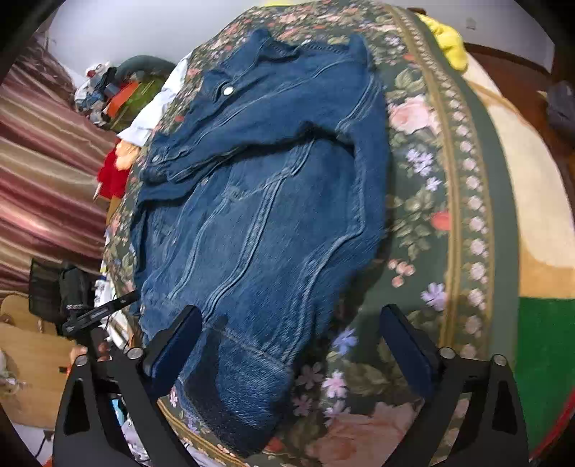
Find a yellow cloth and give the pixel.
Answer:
[449, 40]

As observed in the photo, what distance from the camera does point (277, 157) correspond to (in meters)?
0.213

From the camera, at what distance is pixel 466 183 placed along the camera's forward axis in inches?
5.22

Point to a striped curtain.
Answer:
[43, 172]

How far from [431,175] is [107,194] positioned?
1.349m

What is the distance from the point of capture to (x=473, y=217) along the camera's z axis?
12.4 cm

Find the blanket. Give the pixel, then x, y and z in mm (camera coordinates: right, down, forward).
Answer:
(424, 187), at (111, -45, 154)

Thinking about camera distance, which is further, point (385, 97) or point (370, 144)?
point (385, 97)

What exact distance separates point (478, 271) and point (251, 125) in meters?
0.266

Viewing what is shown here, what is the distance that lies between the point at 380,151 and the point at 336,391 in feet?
0.610

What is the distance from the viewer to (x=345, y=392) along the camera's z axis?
0.131 meters

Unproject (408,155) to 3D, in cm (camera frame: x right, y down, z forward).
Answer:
(10.7, -7.9, 16.7)

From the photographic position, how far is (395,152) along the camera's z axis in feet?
0.576

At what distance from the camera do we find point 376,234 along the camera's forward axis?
13.7 cm

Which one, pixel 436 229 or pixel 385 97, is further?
pixel 385 97

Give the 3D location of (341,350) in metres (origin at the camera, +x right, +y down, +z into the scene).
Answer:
(0.038, 0.080, 0.146)

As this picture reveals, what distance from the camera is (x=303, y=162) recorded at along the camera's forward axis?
0.614ft

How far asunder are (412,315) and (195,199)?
0.271m

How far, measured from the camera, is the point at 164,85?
0.612 meters

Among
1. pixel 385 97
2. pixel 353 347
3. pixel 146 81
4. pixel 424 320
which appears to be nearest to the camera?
pixel 424 320
